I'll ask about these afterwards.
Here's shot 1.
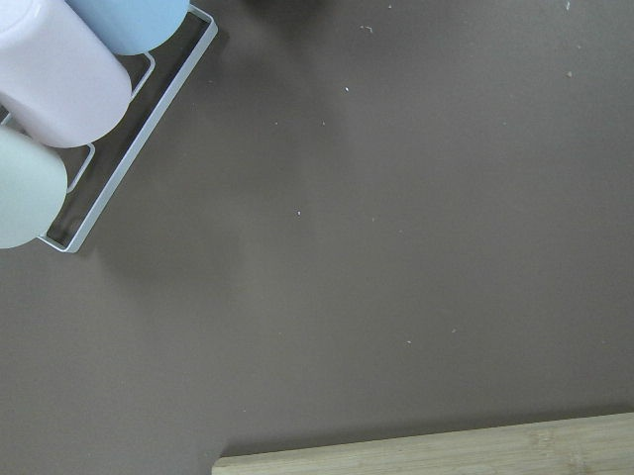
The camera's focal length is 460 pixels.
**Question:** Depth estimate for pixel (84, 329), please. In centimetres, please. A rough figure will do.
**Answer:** I'd say 38 cm.

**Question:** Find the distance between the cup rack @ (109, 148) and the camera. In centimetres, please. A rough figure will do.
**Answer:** I'd estimate 39 cm.

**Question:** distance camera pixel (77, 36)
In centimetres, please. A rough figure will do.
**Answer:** Approximately 25 cm.

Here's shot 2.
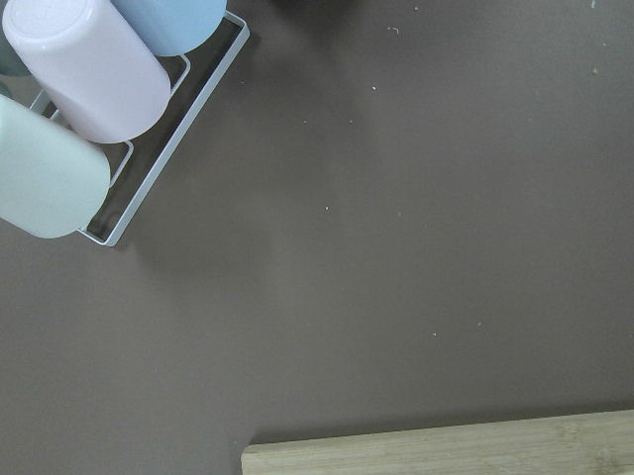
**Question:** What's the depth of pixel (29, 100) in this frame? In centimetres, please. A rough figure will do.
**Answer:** Roughly 42 cm from the viewpoint.

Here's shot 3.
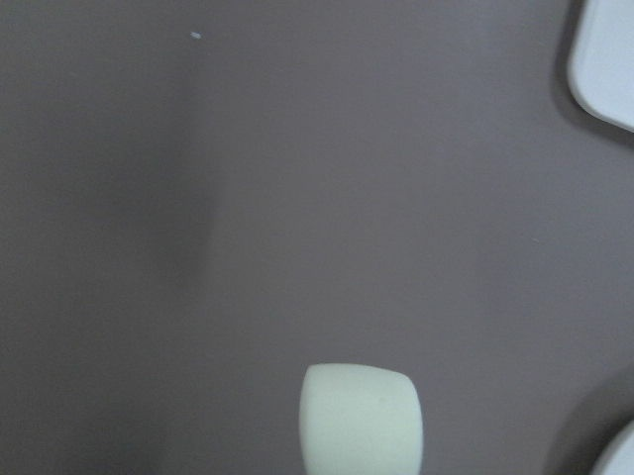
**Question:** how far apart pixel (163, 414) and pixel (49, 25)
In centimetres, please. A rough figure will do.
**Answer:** It comes to 24 cm.

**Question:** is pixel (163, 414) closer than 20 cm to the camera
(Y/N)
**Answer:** N.

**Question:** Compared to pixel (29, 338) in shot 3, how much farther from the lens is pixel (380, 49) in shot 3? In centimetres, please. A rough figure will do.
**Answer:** Roughly 5 cm farther from the camera.

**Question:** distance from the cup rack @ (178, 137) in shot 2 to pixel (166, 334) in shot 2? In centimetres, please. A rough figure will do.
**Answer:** Approximately 17 cm.

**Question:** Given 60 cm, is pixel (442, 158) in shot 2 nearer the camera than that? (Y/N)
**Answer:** Y.

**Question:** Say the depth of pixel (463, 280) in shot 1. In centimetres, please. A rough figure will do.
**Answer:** Roughly 37 cm.

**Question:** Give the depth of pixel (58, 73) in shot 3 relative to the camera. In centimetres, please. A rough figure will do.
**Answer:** That's 27 cm.

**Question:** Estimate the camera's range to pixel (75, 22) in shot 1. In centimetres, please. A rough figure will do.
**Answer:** About 25 cm from the camera.

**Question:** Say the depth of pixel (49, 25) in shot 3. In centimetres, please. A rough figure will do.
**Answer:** 27 cm or so.

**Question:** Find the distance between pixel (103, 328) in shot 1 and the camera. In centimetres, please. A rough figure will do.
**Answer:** Looks like 38 cm.

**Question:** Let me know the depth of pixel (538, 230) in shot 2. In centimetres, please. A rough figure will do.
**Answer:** Around 37 cm.

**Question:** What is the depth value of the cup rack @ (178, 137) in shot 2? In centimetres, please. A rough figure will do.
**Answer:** Around 40 cm.

